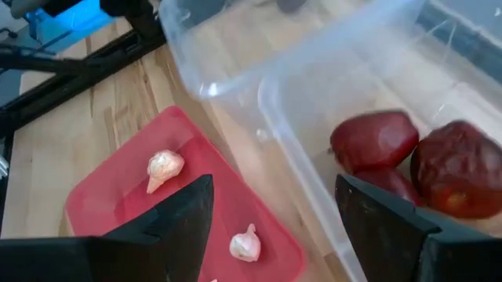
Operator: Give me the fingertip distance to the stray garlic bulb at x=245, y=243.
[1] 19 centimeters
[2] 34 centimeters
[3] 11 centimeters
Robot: [1] 19 centimeters
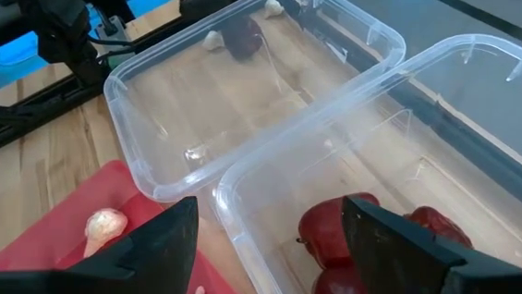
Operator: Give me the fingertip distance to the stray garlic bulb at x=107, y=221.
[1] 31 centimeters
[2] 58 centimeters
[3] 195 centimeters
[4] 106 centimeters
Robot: [1] 31 centimeters
